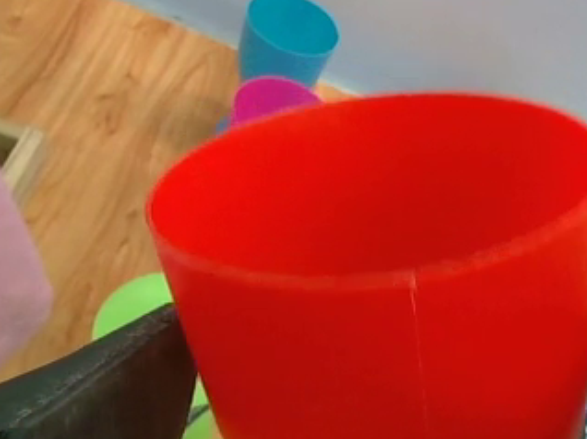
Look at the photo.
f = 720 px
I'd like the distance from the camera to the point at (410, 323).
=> 0.099 meters
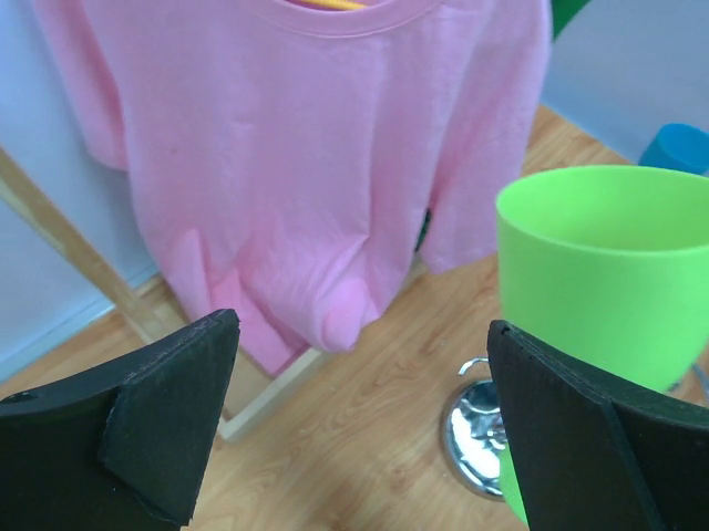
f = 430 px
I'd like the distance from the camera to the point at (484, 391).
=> 0.561 meters
